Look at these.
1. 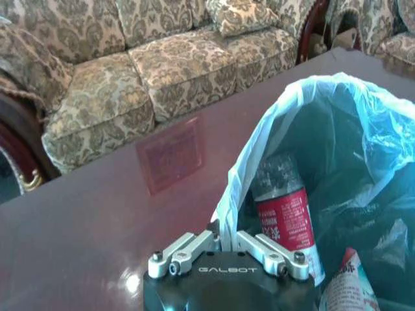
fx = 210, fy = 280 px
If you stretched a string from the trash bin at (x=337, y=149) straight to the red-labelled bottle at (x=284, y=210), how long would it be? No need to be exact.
about 0.09 meters

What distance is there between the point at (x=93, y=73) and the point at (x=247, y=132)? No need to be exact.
about 1.02 meters

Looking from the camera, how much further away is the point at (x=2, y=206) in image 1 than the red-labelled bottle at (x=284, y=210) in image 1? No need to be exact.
about 0.39 meters

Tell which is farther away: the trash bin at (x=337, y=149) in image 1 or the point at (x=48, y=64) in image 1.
the point at (x=48, y=64) in image 1

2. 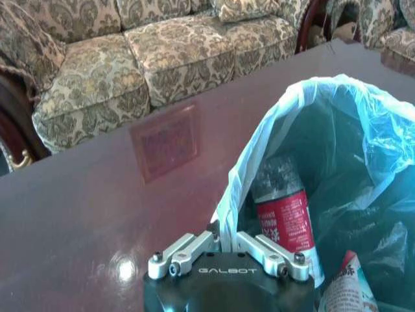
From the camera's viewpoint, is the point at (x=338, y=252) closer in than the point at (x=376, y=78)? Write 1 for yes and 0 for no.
1

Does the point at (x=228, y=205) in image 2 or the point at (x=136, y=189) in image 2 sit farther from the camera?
the point at (x=136, y=189) in image 2

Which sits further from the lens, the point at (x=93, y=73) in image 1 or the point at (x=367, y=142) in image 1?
the point at (x=93, y=73) in image 1

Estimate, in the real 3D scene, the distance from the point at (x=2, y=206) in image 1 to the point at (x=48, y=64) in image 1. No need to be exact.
about 0.67 meters

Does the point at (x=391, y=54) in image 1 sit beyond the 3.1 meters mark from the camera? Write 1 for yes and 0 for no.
0

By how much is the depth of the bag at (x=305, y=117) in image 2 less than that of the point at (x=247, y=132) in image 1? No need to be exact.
0.52 meters

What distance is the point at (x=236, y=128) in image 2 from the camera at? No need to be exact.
about 0.73 meters

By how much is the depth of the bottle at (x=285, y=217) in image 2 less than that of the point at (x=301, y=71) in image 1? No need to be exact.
0.79 meters

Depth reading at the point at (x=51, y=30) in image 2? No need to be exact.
about 1.26 meters

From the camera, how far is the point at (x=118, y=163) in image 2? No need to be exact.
about 0.65 meters

